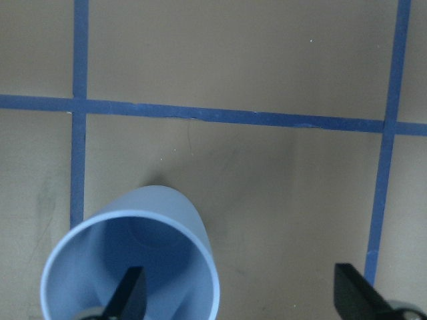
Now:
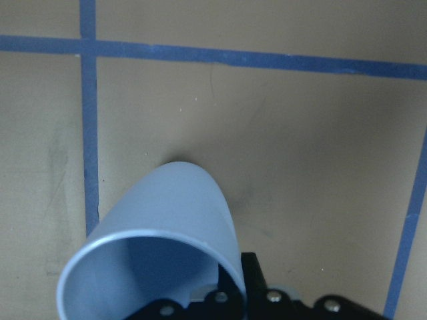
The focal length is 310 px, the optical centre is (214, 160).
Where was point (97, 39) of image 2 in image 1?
[87, 98]
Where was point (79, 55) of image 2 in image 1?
[70, 112]
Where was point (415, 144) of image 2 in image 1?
[369, 187]
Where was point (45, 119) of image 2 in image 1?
[36, 168]
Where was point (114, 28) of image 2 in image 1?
[103, 89]
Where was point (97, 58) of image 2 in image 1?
[87, 114]
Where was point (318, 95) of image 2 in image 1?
[282, 145]
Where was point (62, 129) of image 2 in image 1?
[51, 177]
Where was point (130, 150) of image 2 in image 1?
[114, 196]
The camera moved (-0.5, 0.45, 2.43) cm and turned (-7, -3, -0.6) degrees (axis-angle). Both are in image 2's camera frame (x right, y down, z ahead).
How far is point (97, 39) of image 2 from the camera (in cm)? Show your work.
Match in image 1: (87, 98)
Lens distortion: small
Without the rotation = (87, 98) rotated by (7, 3, 0.6) degrees = (103, 58)
Shift in y = 58 - 39 = 19 px
Pixels from centre = 58 - 160 = -102 px
Depth = (focal length × move down - pixels from centre × move ahead) / shift = (310 × 0.45 - (-102) × 2.43) / 19 = (139.5 - (-247.86)) / 19 = 387.36 / 19 = 20.4 cm
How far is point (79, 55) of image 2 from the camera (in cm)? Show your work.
Match in image 1: (70, 112)
Lens distortion: small
Without the rotation = (70, 112) rotated by (7, 3, 0.6) degrees = (86, 72)
Shift in y = 72 - 55 = 17 px
Pixels from centre = 72 - 160 = -88 px
Depth = (focal length × move down - pixels from centre × move ahead) / shift = (310 × 0.45 - (-88) × 2.43) / 17 = (139.5 - (-213.84)) / 17 = 353.34 / 17 = 20.8 cm
